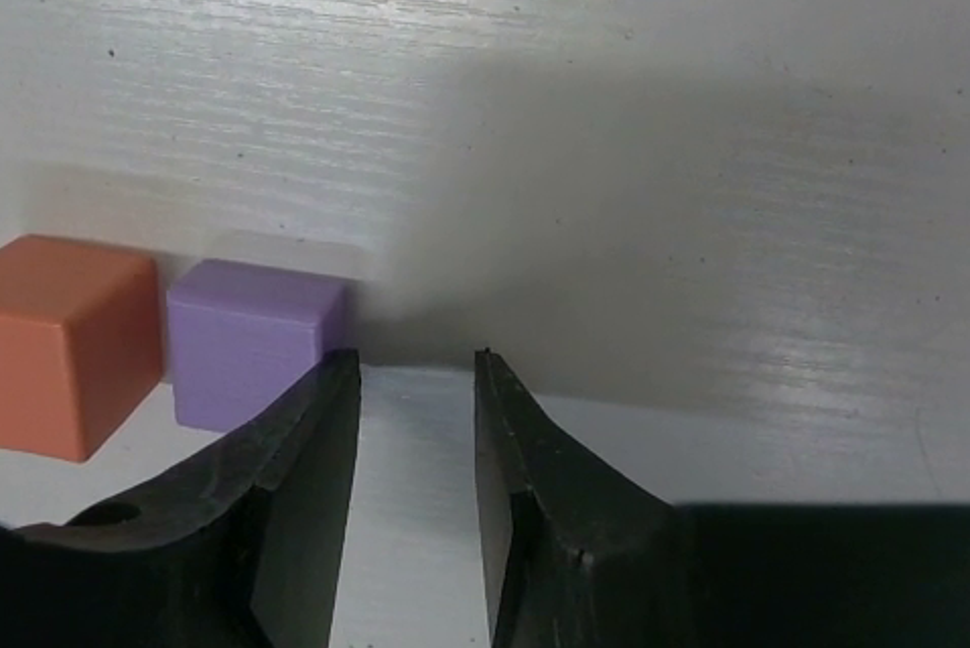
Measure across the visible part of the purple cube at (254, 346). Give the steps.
True size ≈ 3.1 cm
Opposite edges: (171, 346), (341, 346)
Size in the image = 341 - 171 = 170 px
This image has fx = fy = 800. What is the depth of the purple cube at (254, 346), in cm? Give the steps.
Depth = focal length × true size / size in the image = 800 × 3.1 / 170 = 14.6 cm
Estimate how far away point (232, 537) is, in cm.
7.0
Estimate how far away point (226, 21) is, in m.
0.135
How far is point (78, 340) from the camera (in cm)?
13.3
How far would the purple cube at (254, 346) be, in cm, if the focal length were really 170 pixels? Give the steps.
Depth = focal length × true size / size in the image = 170 × 3.1 / 170 = 3.1 cm
